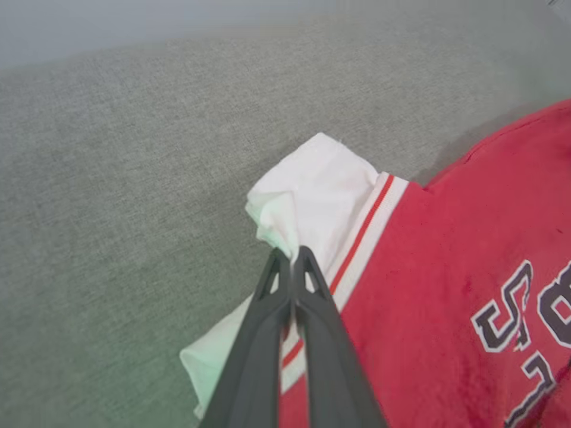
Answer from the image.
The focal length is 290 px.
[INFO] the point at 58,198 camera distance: 15.5 cm
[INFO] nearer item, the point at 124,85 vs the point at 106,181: the point at 106,181
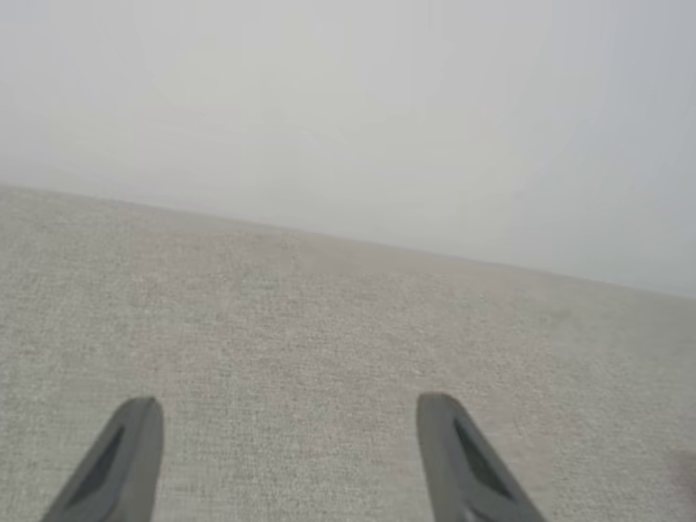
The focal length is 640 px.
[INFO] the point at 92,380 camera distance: 25.1 cm
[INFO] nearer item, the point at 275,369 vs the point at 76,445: the point at 76,445
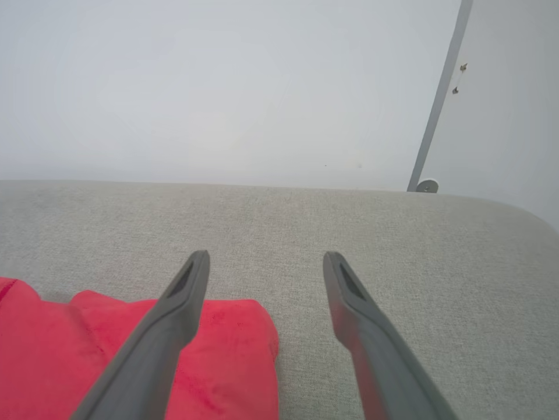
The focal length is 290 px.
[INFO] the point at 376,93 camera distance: 51.8 cm
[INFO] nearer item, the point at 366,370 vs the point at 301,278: the point at 366,370
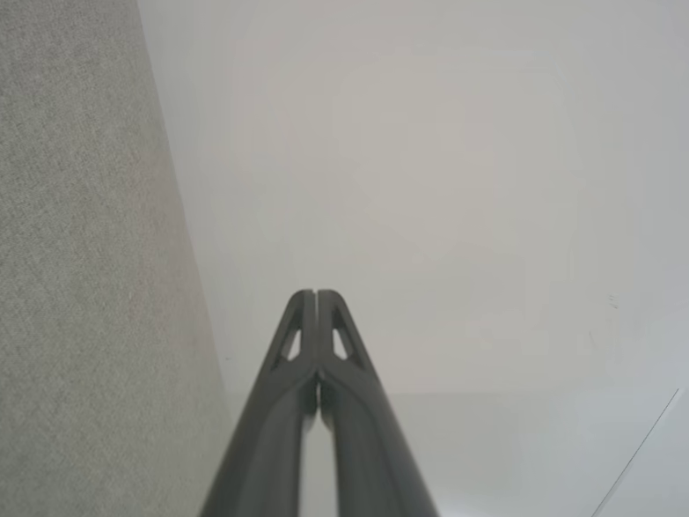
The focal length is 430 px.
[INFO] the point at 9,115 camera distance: 17.2 cm
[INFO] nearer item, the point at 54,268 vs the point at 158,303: the point at 54,268
